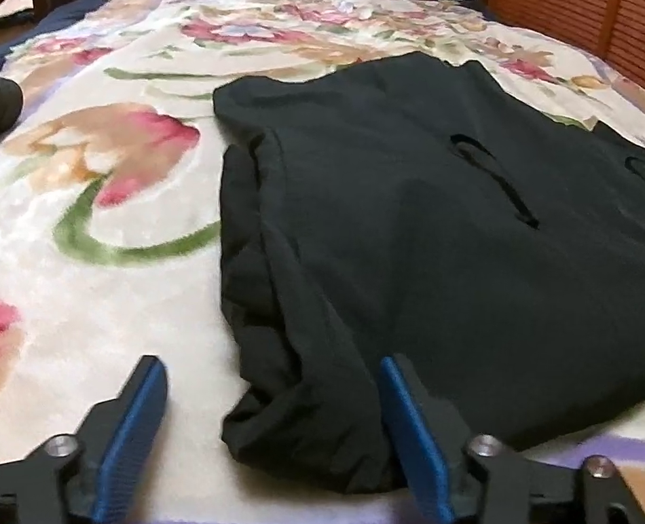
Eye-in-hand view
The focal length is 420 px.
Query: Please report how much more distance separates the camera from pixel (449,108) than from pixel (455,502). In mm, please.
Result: 201 millimeters
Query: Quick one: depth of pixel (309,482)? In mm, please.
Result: 99 millimeters
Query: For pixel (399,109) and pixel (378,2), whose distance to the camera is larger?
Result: pixel (378,2)
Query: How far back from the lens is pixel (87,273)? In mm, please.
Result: 157 millimeters
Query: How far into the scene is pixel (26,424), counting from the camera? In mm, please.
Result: 98 millimeters
